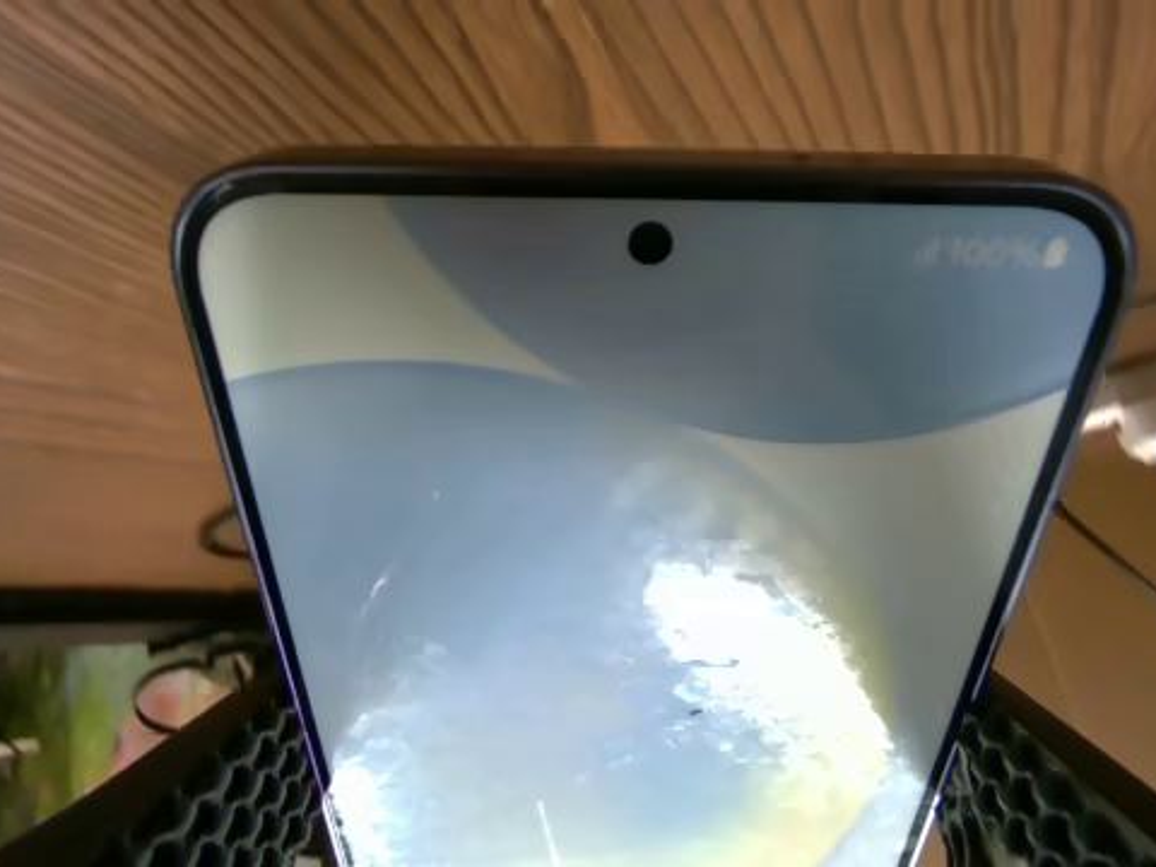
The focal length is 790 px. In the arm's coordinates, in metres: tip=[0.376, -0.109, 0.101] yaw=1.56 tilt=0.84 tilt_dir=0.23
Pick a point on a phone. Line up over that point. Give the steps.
Phone: pixel (649, 400)
Going straight down, the gripper lands at: (598, 711)
Gap right in the picture ≈ 0.011 m
Gap up in the picture ≈ 0.035 m
Picture right, in the arm's axes = (cos(yaw), sin(yaw)) = (cos(1.56), sin(1.56)) = (0.011, 1.000)
Picture up, in the arm's axes = (-sin(yaw), cos(yaw)) = (-1.000, 0.011)
Move = gap right × picture right + gap up × picture up = 0.011 × (0.011, 1.000) + 0.035 × (-1.000, 0.011) = (-0.035, 0.011) m
Target = tip + move = (0.376, -0.109) + (-0.035, 0.011) = (0.341, -0.098) m
Distance to move = √((-0.035)² + 0.011²) = 0.037 m
Lined up already (within 0.02 m)? 0.037 ≥ 0.02, so no
